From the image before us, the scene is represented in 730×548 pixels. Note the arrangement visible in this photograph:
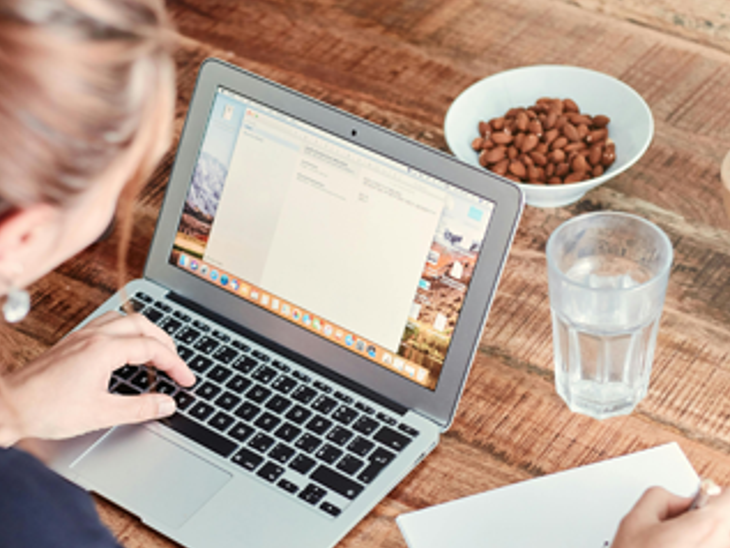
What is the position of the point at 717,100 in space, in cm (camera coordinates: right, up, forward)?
(41, 20, 131)

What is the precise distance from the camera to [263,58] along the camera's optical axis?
1376 mm

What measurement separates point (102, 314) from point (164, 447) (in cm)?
18

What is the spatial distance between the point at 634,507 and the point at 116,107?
50cm

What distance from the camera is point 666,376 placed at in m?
1.06

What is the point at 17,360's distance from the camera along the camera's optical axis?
3.51ft

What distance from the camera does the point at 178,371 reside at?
1.03 metres

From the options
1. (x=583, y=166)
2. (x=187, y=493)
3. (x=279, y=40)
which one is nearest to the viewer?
(x=187, y=493)

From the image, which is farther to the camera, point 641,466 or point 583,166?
point 583,166

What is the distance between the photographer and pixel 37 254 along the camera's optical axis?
756 mm

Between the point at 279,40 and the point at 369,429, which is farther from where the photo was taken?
the point at 279,40

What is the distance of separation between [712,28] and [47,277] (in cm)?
86

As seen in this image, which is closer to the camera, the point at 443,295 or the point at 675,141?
the point at 443,295

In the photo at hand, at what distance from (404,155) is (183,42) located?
0.54m

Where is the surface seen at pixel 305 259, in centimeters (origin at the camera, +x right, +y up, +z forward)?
(-6, 1, 105)

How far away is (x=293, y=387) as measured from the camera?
104 cm

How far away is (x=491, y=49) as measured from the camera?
138cm

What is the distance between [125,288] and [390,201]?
313 mm

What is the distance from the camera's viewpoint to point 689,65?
1.35m

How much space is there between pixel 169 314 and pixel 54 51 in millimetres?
505

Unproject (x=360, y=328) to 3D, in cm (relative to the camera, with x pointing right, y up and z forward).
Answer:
(0, -5, 103)

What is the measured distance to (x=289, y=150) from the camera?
103cm

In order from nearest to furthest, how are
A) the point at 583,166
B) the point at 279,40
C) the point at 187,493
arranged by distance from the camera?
the point at 187,493, the point at 583,166, the point at 279,40
